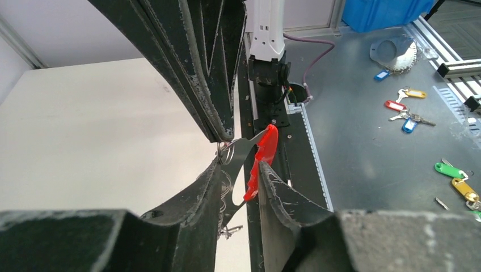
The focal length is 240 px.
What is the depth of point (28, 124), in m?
0.655
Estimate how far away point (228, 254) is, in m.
0.432
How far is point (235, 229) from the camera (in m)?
0.457
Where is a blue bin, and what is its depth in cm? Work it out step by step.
Location: (370, 15)
Edge pixels: (342, 16), (418, 16)
Apparent size = 418 - 342 = 76 px
Actual size ≈ 23.3 cm
Distance from the camera = focal length × actual size / apparent size = 240 × 23.3 / 76 = 73.6 cm
